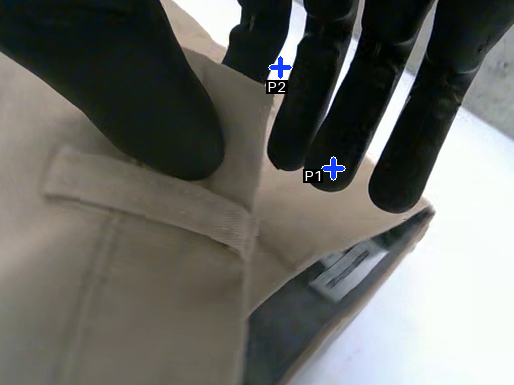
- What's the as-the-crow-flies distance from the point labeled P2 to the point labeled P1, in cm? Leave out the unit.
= 35.9
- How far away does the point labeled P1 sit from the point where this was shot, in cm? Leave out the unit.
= 12.3
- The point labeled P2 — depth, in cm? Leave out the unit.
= 45.6
